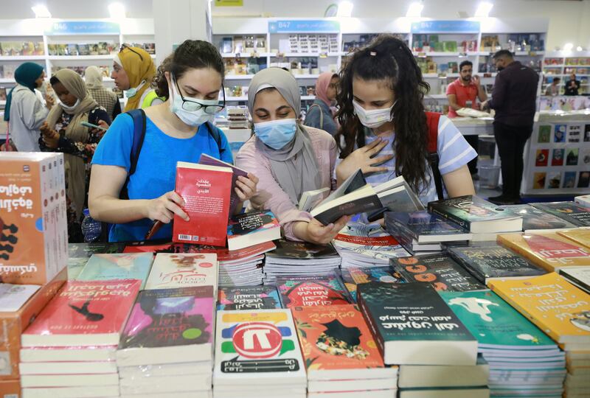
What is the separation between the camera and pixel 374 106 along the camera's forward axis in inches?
73.3

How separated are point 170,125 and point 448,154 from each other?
3.93 feet

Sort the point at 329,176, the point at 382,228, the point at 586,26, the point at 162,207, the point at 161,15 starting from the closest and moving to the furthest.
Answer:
the point at 162,207 → the point at 382,228 → the point at 329,176 → the point at 161,15 → the point at 586,26

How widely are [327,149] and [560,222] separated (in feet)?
3.36

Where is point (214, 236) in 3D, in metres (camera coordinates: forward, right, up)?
(1.53, -0.28, -0.13)

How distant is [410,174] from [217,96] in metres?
0.89

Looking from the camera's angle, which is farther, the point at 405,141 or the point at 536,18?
the point at 536,18

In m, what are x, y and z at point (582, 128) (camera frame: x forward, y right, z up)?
(6.16, 4.04, 0.99)

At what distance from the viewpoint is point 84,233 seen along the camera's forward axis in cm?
227

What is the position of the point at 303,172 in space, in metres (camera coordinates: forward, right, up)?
(2.01, 0.04, 0.12)

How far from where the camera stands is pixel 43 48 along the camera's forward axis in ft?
28.0

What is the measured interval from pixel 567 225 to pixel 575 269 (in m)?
0.47

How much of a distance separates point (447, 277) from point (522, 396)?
0.40m

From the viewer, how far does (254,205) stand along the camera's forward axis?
200cm

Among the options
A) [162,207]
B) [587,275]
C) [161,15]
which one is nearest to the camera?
[587,275]

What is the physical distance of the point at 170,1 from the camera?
381 cm

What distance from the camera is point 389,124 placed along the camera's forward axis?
1.97 meters

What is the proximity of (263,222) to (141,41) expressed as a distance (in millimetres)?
8207

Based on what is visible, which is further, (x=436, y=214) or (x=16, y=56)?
(x=16, y=56)

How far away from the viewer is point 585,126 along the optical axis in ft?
20.2

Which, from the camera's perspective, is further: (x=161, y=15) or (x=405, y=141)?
(x=161, y=15)

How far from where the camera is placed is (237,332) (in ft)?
3.30

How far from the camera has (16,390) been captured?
878 mm
